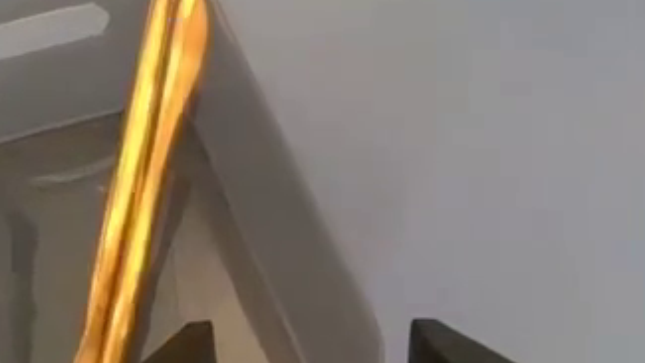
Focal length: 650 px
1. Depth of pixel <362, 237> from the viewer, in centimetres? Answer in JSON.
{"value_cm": 31.3}
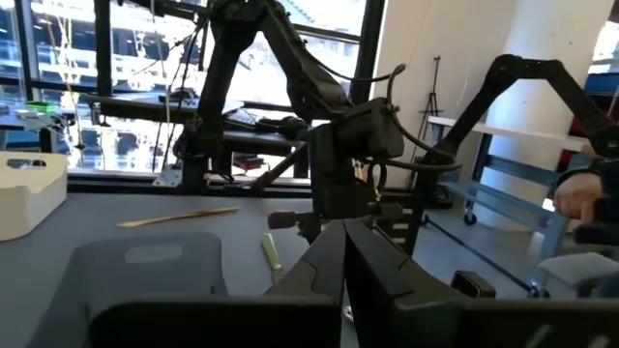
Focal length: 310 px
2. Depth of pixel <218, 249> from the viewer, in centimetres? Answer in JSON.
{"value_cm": 36.0}
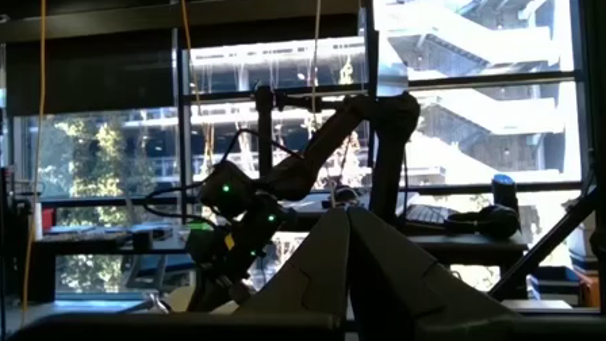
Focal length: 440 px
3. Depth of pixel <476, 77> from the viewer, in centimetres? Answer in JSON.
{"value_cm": 326.5}
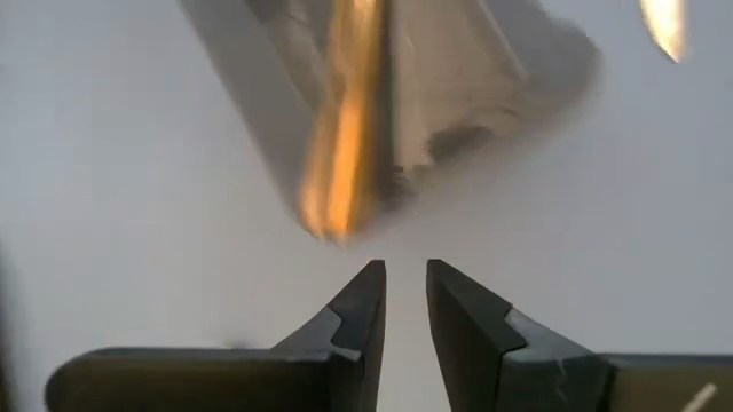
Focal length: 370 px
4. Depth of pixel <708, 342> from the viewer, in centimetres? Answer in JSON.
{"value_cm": 21.2}
